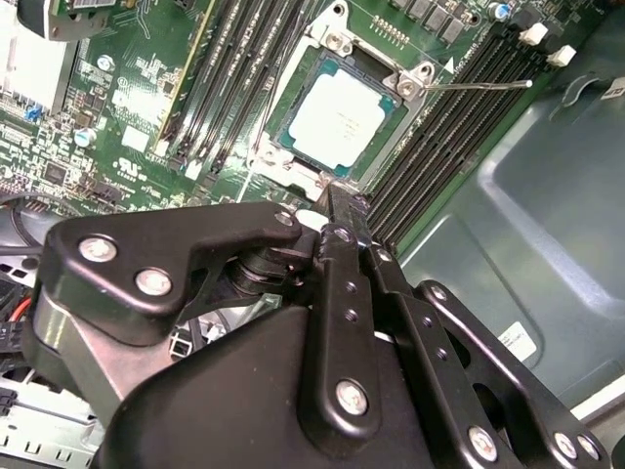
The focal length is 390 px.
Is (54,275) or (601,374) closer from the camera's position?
(54,275)

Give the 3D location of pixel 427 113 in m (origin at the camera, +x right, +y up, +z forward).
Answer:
(0.066, 0.067, 0.219)

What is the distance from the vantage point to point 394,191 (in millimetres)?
241

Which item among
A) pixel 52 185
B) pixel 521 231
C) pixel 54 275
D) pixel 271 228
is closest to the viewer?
pixel 54 275

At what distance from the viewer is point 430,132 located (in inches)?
8.73

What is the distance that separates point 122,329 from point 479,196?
21.2cm

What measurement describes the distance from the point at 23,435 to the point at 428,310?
27.1 cm

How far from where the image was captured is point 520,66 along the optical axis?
0.20 metres

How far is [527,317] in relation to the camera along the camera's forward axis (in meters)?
0.16

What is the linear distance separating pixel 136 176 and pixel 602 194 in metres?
0.24

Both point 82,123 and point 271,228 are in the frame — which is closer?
point 271,228

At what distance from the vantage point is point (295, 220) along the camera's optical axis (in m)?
0.12

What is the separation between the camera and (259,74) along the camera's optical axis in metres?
0.20

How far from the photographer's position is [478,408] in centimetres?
7.4

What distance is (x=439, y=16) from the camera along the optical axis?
18.8 cm

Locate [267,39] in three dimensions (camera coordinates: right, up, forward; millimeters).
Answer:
(-22, 99, 197)

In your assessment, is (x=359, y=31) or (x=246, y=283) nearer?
(x=246, y=283)

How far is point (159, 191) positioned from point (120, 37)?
0.287 ft

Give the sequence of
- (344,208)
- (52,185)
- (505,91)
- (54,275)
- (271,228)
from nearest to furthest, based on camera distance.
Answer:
(54,275) → (271,228) → (344,208) → (505,91) → (52,185)

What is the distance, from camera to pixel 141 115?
21.7 cm

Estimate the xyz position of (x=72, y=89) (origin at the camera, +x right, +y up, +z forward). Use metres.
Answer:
(-0.130, 0.078, 0.208)

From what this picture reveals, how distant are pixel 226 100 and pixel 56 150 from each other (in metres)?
0.11

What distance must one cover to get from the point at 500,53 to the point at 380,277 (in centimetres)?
15.8
